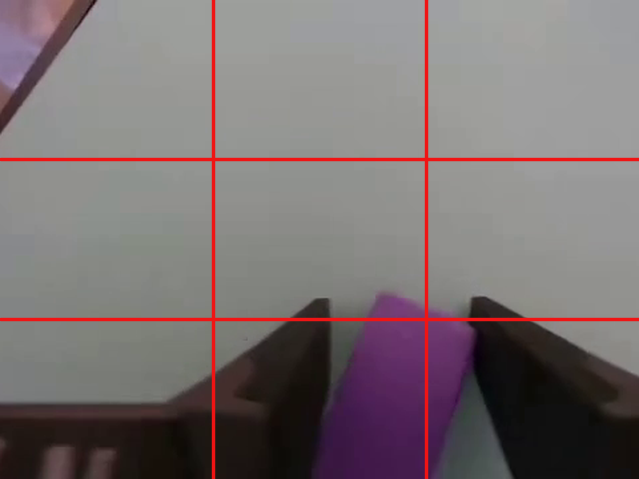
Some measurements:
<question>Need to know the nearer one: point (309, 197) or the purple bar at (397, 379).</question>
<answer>The purple bar at (397, 379)</answer>
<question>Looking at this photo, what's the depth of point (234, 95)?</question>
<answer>12.8 centimetres</answer>
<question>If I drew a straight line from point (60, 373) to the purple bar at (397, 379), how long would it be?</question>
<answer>7.9 centimetres</answer>
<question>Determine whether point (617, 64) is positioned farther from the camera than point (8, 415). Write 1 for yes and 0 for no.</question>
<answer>1</answer>
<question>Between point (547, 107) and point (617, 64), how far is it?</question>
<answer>3.0 centimetres</answer>
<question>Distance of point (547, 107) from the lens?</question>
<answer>12.4 centimetres</answer>
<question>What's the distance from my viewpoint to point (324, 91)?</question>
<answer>12.8 centimetres</answer>
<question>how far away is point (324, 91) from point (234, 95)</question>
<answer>2.6 centimetres</answer>
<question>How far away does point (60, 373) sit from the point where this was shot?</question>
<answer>10.6 centimetres</answer>
